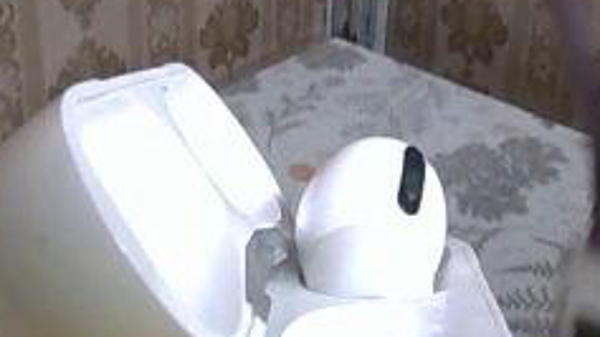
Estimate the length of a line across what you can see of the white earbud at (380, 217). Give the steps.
True size ≈ 1.5 cm
Edge pixels: (297, 217), (446, 217)
Apparent size = 446 − 297 = 149 px
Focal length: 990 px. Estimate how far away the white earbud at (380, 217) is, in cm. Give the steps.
Depth = focal length × true size / apparent size = 990 × 1.5 / 149 = 10.0 cm
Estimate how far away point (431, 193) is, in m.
0.098
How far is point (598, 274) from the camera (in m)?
0.257
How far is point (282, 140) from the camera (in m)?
0.701
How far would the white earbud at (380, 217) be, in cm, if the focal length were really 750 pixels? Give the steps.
Depth = focal length × true size / apparent size = 750 × 1.5 / 149 = 7.6 cm
